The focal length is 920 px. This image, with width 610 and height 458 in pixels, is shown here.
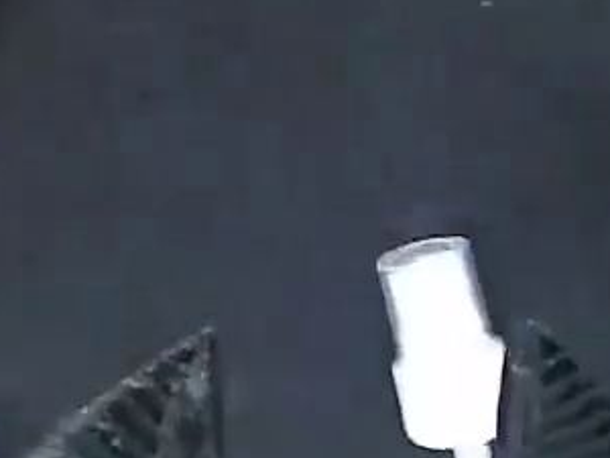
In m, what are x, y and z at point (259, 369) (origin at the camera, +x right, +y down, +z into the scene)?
(-0.010, 0.032, 0.207)

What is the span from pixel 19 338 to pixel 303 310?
0.062 metres

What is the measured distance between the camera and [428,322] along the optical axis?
7.87 inches

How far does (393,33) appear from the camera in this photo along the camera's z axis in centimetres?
19.0

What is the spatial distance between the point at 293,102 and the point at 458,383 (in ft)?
0.234

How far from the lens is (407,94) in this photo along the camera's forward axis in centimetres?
19.4

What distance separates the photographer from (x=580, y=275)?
208 mm

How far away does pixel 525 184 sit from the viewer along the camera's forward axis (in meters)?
0.201

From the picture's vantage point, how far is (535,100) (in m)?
0.197

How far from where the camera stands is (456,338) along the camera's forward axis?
200 mm

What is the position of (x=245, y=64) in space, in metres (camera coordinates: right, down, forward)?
(-0.012, -0.034, 0.189)

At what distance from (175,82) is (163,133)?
11 millimetres

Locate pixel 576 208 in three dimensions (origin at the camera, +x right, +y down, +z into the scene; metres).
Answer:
(0.060, -0.004, 0.203)

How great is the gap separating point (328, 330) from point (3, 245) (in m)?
0.072

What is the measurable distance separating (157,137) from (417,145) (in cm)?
5.5

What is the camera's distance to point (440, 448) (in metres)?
0.216

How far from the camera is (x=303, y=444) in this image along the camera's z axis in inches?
8.36

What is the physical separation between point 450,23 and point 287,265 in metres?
0.061
